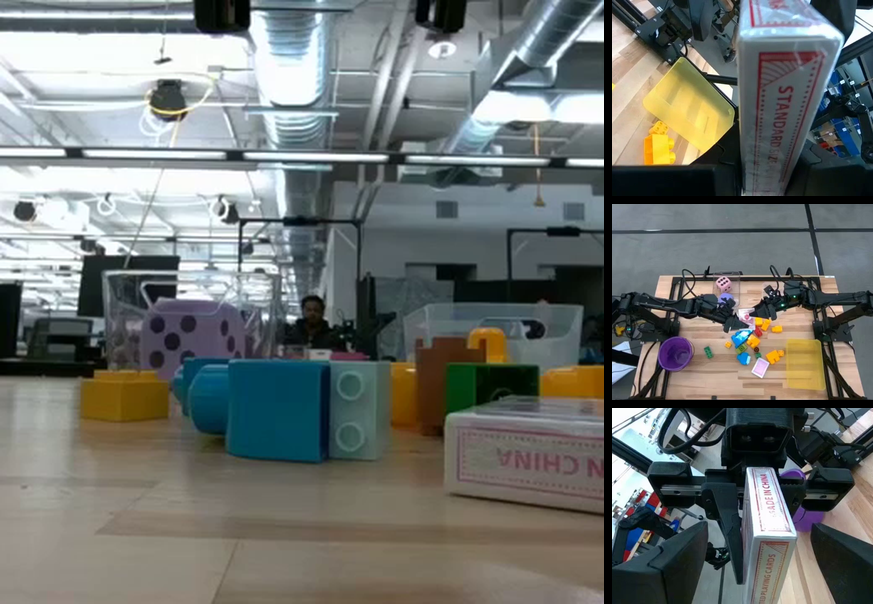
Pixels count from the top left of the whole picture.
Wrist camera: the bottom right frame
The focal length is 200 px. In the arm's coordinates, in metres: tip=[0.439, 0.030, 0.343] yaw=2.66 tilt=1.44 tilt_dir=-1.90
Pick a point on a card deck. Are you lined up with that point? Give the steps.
Card deck: at (767, 531)
Spot straight below the gripper: (761, 530)
Offset right in the picture ≈ 0.013 m
Offset up in the picture ≈ -0.020 m
Picture right, in the arm's axes = (cos(yaw), sin(yaw)) = (cos(2.66), sin(2.66)) = (-0.886, 0.463)
Picture up, in the arm's axes = (-sin(yaw), cos(yaw)) = (-0.463, -0.886)
Move = offset right × picture right + offset up × picture up = 0.013 × (-0.886, 0.463) + (-0.020) × (-0.463, -0.886) = (-0.002, 0.024) m
New position = tip + move = (0.439, 0.030) + (-0.002, 0.024) = (0.437, 0.054) m
Distance to move = √((-0.002)² + 0.024²) = 0.024 m
Lined up (within 0.02 m)? 0.024 ≥ 0.02, so no
